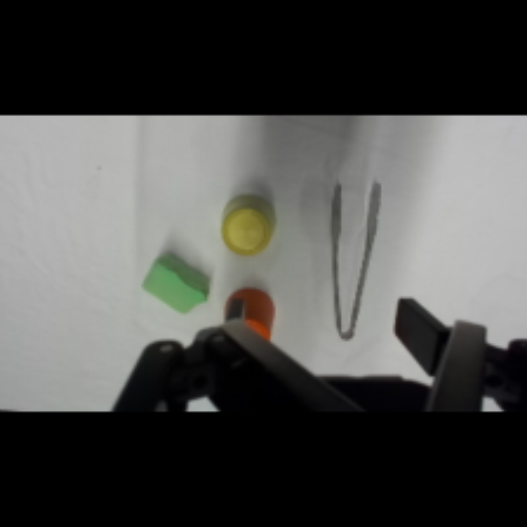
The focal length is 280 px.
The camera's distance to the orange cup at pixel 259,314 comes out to 39.1 centimeters.
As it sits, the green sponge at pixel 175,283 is 7.3 centimeters tall.
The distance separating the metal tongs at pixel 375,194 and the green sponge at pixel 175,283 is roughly 30.1 centimeters.
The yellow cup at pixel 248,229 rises 8.5 centimeters from the work surface.
